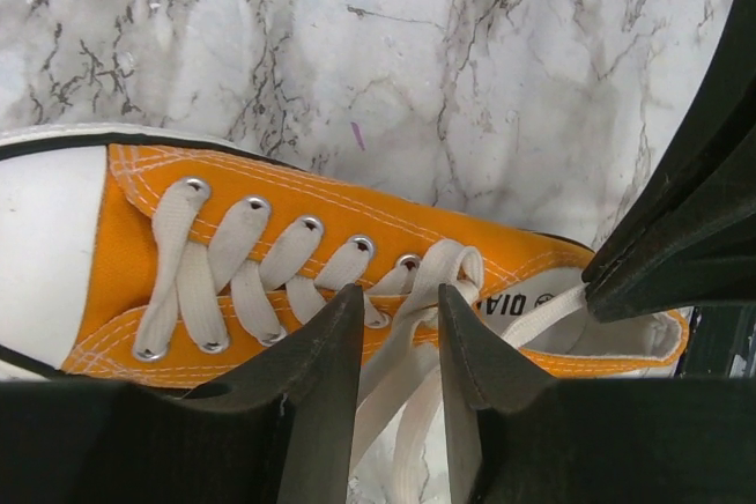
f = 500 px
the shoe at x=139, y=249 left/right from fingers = Left 7 cm
